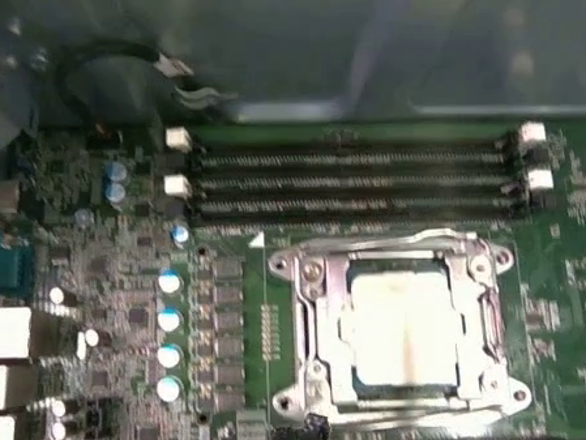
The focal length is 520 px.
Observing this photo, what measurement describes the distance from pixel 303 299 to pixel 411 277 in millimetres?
45

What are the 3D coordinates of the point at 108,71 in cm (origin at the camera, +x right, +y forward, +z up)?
(-6.7, 18.6, 5.4)

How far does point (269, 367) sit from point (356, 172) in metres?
0.091

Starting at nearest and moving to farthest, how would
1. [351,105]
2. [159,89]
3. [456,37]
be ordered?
[456,37] → [159,89] → [351,105]

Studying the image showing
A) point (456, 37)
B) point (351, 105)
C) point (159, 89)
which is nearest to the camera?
point (456, 37)

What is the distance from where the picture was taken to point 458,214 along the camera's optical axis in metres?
0.226

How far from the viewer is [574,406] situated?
0.691 ft

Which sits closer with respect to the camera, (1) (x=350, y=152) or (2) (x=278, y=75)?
(2) (x=278, y=75)

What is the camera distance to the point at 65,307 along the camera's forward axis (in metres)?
0.205

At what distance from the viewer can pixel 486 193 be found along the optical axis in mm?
229

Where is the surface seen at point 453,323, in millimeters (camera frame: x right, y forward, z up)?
(64, 209, -41)

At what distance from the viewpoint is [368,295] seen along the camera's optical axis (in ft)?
0.683

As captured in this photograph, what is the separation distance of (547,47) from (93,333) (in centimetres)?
19.7

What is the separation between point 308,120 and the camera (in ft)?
0.768

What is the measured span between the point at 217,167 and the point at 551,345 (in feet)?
0.520

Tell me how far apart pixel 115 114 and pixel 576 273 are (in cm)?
20.8

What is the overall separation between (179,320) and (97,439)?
0.053 meters

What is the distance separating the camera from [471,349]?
0.678 feet

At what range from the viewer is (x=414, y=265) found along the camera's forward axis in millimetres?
216

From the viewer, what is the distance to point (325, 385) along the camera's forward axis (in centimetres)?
20.1

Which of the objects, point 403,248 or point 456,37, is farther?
point 403,248

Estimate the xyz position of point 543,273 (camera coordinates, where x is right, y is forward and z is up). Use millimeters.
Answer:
(107, 225, -23)
